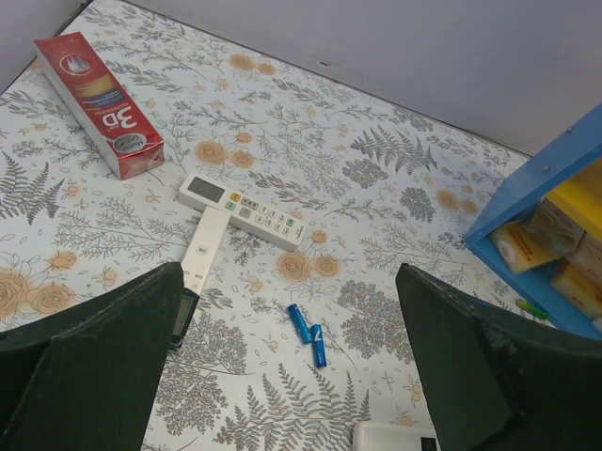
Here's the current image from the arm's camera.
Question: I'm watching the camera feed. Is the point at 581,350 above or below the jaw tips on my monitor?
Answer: In the picture, the point at 581,350 is below the jaw tips.

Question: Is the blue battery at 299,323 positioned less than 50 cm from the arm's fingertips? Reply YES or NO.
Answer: YES

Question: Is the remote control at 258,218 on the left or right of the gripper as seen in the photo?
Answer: The remote control at 258,218 lies to the gripper's left.

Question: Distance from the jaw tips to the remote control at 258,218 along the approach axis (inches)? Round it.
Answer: Ignoring sideways offset, the remote control at 258,218 is ahead of the fingertips along the approach axis by 8 in.

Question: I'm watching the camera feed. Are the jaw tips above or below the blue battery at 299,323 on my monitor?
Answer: In the photo, the jaw tips are above the blue battery at 299,323.

